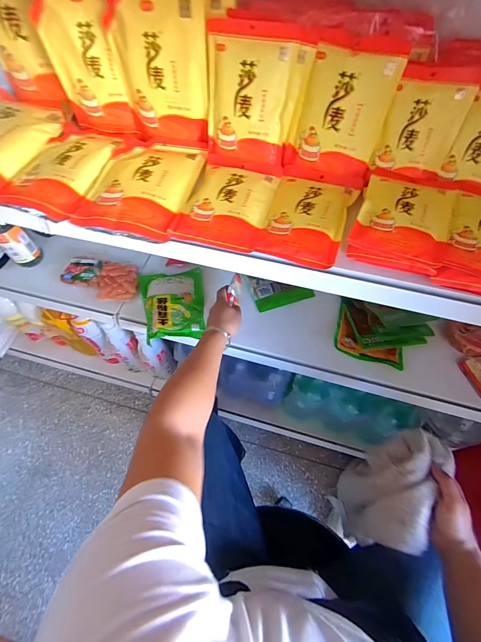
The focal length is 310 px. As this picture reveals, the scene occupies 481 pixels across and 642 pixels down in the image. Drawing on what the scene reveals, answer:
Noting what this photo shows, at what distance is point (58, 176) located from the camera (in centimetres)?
45.7

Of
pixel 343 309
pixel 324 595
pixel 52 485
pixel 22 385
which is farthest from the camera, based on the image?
pixel 22 385

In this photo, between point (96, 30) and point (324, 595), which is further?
point (96, 30)

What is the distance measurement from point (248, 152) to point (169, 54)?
0.157 metres

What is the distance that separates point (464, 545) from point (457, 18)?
2.198 feet

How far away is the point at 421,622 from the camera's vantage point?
43.9 centimetres

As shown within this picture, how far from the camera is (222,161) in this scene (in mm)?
484

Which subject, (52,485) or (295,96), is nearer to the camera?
(295,96)

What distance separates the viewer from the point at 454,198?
1.328 ft

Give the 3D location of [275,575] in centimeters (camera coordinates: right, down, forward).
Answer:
(4.7, 34.3, 42.0)

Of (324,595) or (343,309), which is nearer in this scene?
(324,595)

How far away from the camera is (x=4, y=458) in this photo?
1.054 meters

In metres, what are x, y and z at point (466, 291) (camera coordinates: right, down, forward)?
(0.262, -0.034, 0.362)

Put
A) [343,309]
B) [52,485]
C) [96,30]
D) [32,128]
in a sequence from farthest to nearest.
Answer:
1. [52,485]
2. [343,309]
3. [32,128]
4. [96,30]

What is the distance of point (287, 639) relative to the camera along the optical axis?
22.9 cm

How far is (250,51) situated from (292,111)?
0.090 metres

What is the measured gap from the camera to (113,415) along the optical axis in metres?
1.110

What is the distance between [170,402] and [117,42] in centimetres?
49.2

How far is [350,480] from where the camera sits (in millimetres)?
582

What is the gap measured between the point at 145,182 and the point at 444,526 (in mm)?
653

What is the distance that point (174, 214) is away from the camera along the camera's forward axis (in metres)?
0.427

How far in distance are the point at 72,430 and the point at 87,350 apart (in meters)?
0.302

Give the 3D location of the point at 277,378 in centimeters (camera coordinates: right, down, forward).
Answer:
(9.5, 14.8, 80.4)
